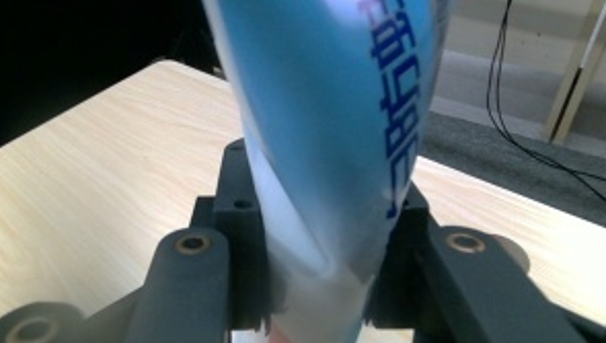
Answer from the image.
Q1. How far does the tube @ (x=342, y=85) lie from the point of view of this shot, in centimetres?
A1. 5.6 cm.

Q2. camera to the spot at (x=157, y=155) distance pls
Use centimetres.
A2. 52.0 cm.

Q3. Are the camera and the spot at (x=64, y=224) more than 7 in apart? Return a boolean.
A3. True

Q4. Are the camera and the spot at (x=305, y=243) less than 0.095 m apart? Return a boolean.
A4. True

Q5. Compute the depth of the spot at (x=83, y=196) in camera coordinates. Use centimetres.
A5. 47.4 cm.

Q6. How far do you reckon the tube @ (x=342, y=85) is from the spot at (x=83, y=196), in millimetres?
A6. 487 mm.

